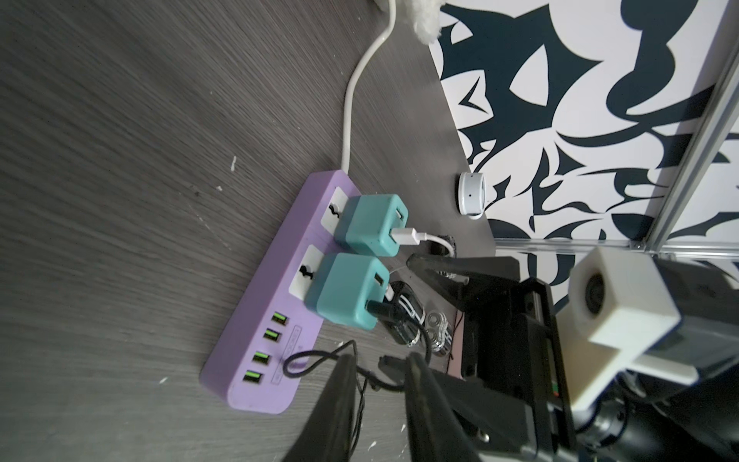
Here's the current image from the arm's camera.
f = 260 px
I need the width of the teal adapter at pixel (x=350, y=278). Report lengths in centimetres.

5.1cm

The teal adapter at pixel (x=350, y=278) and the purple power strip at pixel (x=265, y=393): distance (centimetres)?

7.7cm

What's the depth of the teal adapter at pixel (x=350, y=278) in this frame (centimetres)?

16.6cm

